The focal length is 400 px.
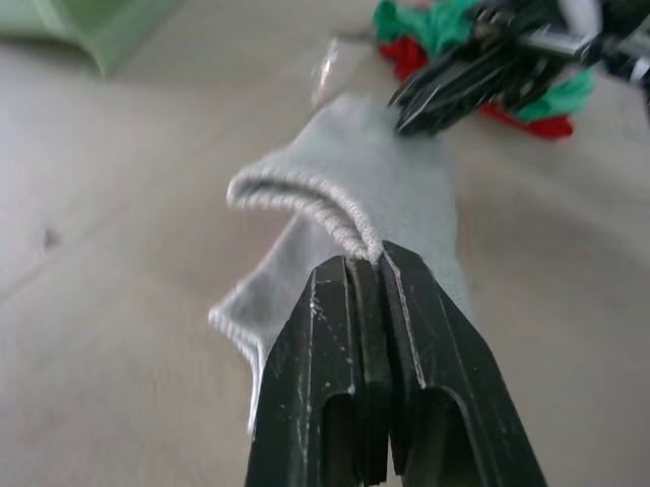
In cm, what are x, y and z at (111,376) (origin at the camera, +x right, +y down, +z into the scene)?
(-8.9, 5.6, 16.5)

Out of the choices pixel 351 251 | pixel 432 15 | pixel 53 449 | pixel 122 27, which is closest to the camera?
pixel 351 251

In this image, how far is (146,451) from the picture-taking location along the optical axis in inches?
5.88

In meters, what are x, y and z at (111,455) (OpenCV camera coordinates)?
(-0.080, 0.079, 0.146)

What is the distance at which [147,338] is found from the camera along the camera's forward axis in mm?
179

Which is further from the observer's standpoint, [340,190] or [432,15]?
[432,15]

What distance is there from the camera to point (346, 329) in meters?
0.06

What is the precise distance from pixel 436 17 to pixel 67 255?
1.404 feet

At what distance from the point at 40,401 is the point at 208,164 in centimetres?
16.6

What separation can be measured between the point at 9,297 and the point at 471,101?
0.793 ft

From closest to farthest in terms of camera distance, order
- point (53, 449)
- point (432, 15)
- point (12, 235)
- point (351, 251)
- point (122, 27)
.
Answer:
point (351, 251), point (53, 449), point (12, 235), point (122, 27), point (432, 15)

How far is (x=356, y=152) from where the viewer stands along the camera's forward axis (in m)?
0.16

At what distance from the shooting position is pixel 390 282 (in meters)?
0.07

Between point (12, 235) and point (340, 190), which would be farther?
point (12, 235)

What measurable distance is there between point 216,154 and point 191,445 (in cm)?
19.0

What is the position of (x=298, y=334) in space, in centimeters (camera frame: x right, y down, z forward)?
(-0.4, 1.5, 6.3)

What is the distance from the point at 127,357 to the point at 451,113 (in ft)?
0.64

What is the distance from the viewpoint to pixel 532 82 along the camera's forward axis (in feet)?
0.64

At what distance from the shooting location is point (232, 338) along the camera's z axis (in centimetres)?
18.8

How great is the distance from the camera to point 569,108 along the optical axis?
0.39m

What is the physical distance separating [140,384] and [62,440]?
0.103 ft

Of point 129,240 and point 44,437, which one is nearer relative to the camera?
point 44,437

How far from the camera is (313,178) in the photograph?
4.01 inches
